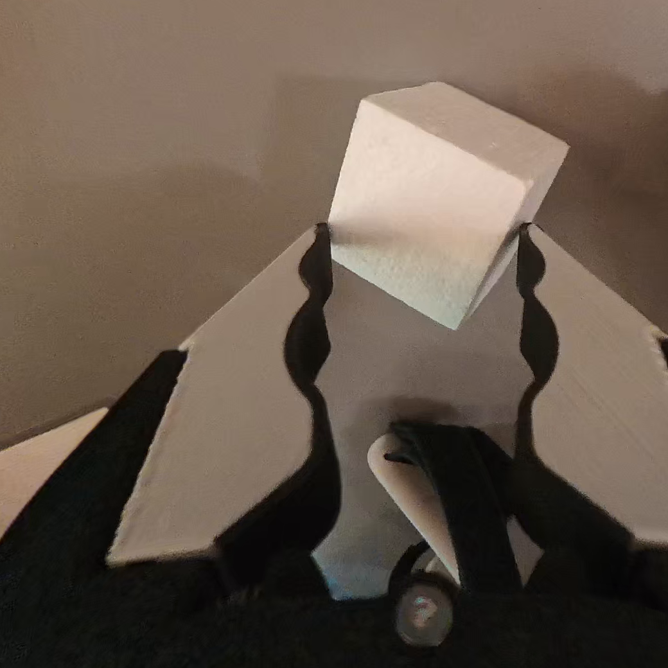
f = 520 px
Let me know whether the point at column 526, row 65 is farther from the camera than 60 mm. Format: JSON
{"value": true}

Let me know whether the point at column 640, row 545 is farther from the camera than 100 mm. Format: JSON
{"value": false}

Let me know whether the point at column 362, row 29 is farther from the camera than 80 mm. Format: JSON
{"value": true}

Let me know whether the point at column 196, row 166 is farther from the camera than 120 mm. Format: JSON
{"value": true}

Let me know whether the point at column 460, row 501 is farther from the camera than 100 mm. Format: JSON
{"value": true}

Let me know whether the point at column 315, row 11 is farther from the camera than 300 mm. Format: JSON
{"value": false}

